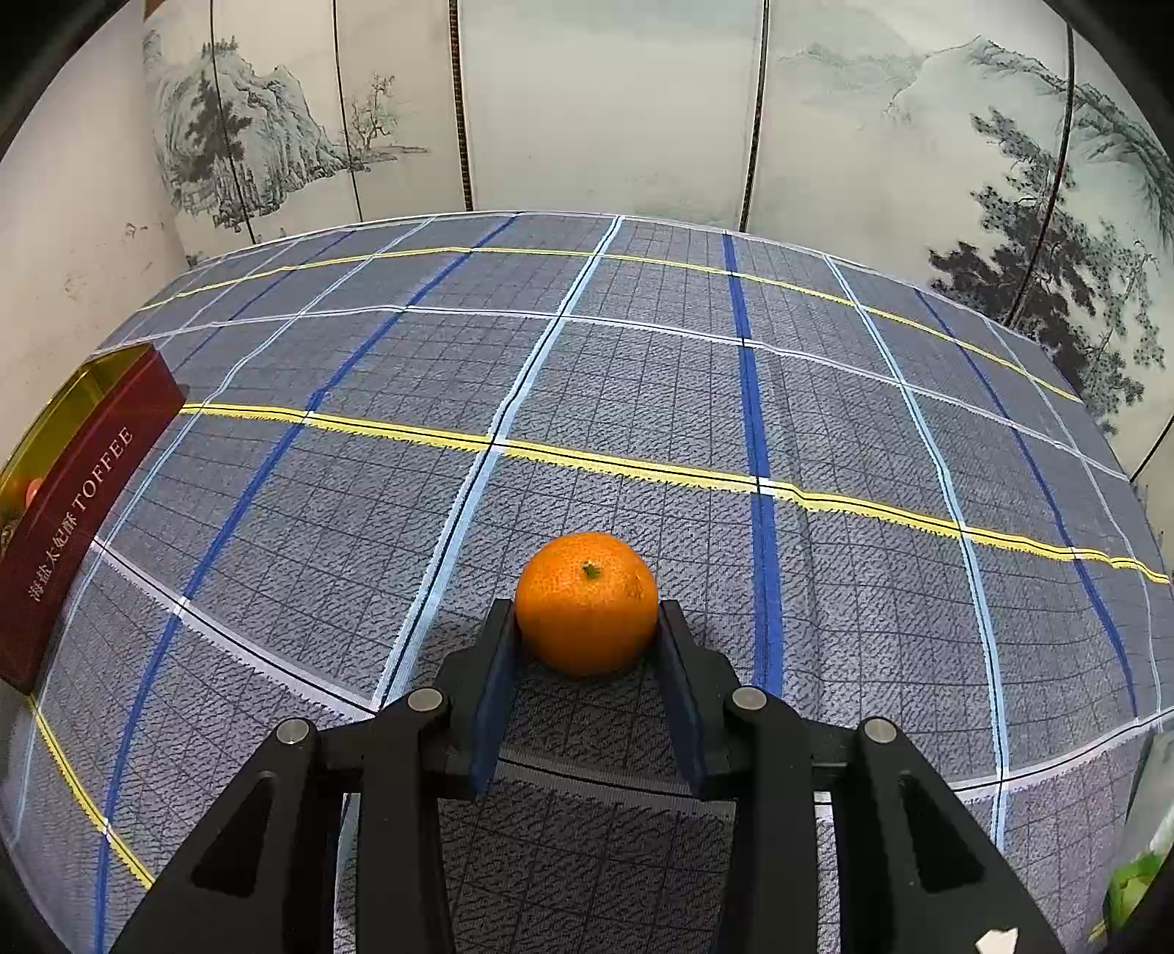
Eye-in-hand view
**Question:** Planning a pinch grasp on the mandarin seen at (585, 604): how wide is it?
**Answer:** 35 millimeters

